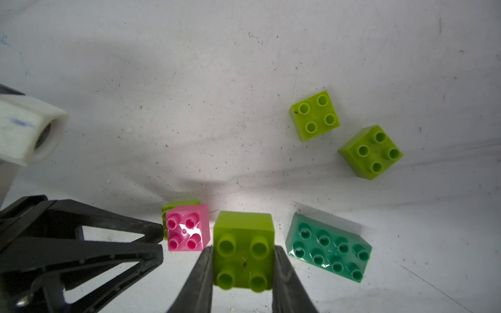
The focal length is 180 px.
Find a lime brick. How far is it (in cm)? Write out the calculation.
Position in the image: (314, 115)
Edges: (294, 124), (333, 107)
Span in the image = sqrt((333 - 294)**2 + (124 - 107)**2) = 43 px
True span ~ 3.5 cm
Distance = focal length * true span / span in the image = 180 * 3.5 / 43 = 14.7 cm
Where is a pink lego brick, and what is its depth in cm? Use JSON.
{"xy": [186, 220], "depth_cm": 14.3}
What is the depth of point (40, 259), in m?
0.094
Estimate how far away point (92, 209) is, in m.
0.143
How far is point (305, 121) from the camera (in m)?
0.152
